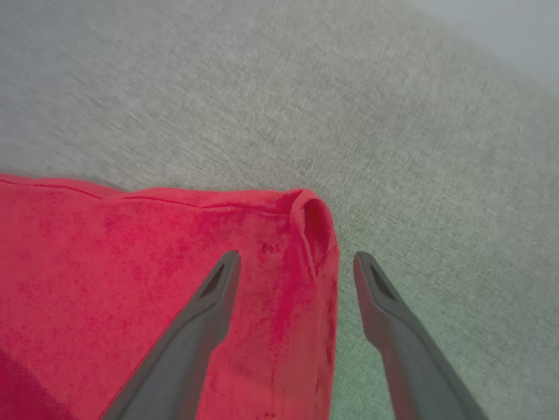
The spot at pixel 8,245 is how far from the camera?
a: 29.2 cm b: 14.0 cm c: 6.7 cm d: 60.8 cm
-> b
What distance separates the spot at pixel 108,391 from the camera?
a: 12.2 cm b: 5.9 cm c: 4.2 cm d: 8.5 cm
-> a
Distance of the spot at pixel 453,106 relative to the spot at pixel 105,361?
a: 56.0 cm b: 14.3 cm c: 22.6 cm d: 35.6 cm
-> c
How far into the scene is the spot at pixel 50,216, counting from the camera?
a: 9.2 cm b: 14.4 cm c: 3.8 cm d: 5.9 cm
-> b
